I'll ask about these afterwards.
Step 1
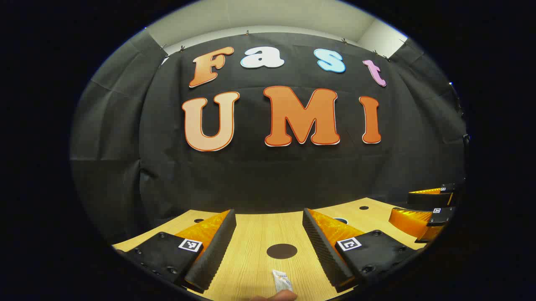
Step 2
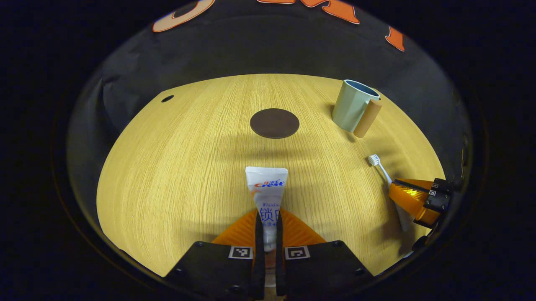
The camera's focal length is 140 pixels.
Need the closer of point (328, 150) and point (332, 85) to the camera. point (328, 150)
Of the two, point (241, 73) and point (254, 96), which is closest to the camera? point (254, 96)
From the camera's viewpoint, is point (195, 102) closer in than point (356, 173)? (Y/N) N.
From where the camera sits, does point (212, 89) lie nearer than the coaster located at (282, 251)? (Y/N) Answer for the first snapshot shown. N.
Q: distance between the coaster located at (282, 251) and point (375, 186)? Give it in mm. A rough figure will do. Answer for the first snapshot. 620
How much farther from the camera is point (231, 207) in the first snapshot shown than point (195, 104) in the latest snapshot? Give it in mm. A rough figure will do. 278
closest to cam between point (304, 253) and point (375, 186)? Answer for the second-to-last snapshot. point (304, 253)
